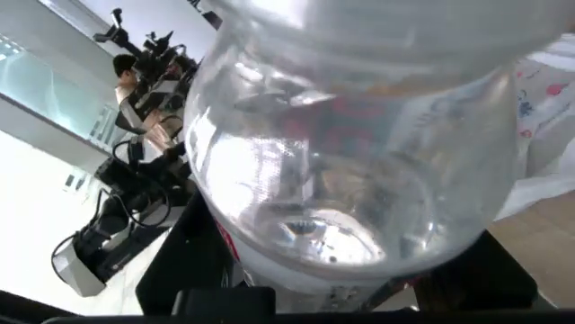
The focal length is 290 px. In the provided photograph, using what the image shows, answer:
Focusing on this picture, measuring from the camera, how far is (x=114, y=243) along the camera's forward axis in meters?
0.766

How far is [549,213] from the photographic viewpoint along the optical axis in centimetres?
44.6

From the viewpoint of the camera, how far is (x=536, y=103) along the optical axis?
507mm

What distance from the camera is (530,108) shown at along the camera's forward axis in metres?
0.516

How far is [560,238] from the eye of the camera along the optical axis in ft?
1.404

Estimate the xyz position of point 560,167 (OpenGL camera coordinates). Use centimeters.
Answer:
(42.0, -1.1, -45.8)

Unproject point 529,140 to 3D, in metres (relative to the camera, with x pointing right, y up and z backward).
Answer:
(0.413, 0.034, -0.507)

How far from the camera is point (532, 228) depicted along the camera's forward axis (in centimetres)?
45.4

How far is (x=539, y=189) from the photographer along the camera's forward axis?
0.450 m

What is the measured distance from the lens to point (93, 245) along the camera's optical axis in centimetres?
75.8

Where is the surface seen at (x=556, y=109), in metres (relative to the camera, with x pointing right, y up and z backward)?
(0.440, 0.084, -0.487)

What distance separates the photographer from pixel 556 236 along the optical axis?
431 millimetres
